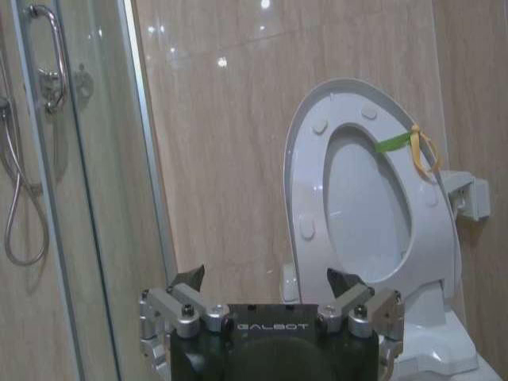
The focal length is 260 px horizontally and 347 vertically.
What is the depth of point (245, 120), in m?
0.966
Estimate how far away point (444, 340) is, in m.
0.608
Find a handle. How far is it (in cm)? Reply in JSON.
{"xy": [64, 79], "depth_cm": 56.8}
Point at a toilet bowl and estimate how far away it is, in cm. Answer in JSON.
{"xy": [367, 217], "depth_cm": 68.7}
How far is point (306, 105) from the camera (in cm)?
70.0
